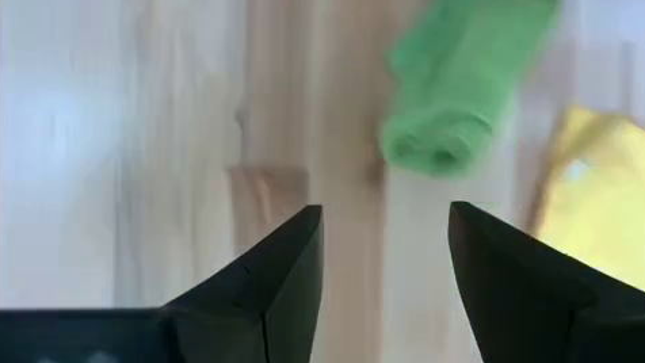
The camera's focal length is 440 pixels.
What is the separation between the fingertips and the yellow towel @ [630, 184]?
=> About 26.1 cm
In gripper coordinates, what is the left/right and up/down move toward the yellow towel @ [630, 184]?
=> Right by 18.3 cm / down by 6.9 cm
